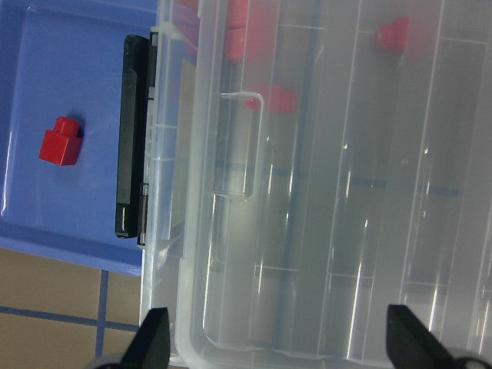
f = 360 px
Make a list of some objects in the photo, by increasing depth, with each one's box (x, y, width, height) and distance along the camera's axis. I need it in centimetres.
red toy block: [38, 117, 43, 49], 43.5 cm
blue plastic tray: [0, 0, 157, 274], 45.3 cm

